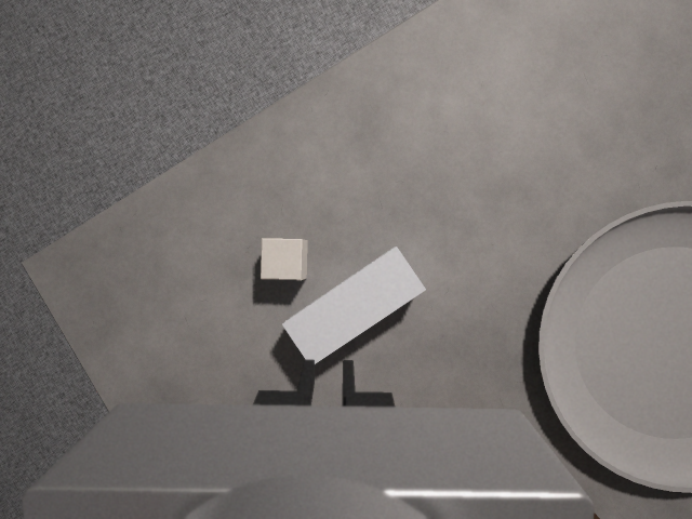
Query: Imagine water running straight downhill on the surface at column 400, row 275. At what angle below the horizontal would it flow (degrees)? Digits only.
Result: 0
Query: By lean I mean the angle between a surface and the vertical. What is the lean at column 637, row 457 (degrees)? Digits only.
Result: 67
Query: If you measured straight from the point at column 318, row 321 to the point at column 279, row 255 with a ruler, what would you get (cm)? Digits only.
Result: 7
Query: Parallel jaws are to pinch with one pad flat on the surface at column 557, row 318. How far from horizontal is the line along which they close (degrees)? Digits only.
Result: 67
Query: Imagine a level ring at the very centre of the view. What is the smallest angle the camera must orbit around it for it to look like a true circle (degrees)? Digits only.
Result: 3
